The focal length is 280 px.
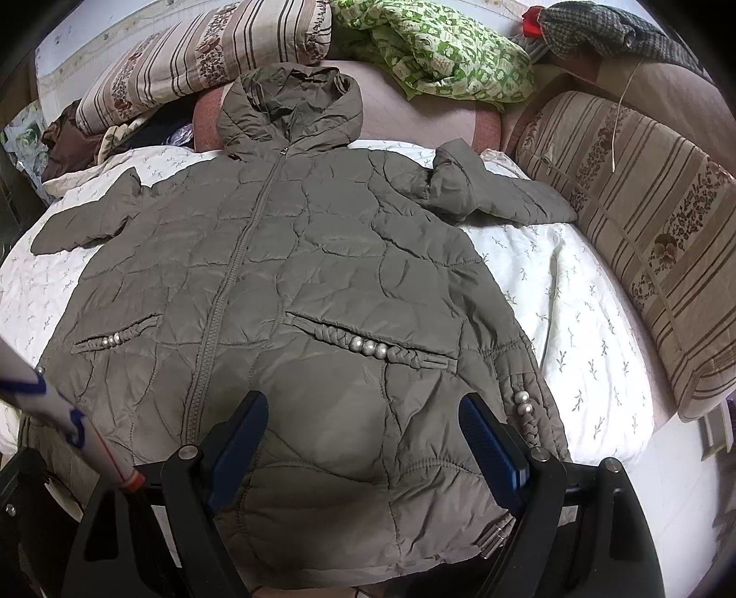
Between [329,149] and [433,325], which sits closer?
[433,325]

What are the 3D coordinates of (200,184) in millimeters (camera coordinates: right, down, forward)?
(-232, -188, 322)

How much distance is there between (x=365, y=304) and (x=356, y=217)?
0.145 m

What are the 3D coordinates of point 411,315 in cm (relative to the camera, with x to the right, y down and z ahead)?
(4.1, -0.1, 23.8)

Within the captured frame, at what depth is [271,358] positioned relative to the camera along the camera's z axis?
7.81 inches

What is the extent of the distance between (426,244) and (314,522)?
30.2 centimetres

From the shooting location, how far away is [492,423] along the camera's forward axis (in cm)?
8.6

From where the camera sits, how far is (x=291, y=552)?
0.390 ft

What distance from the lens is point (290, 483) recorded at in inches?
5.81

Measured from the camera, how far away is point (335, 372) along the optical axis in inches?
7.76

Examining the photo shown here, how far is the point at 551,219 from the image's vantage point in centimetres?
44.0

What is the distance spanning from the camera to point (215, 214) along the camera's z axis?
0.301 m

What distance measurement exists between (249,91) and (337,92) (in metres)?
0.179

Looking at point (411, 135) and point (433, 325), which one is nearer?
point (433, 325)

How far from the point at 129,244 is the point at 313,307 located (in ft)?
1.006

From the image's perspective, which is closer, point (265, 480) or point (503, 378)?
point (265, 480)

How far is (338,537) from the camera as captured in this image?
0.422 feet
